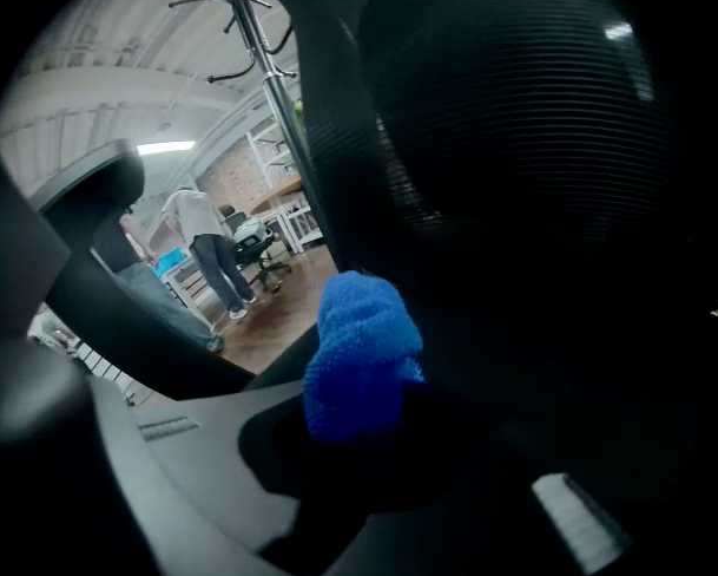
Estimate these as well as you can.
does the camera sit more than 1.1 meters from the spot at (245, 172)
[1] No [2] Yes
2
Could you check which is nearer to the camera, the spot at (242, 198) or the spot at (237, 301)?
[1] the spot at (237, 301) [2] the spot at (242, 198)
1
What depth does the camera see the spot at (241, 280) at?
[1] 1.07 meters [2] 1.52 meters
2
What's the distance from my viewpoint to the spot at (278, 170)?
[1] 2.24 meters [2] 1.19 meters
1
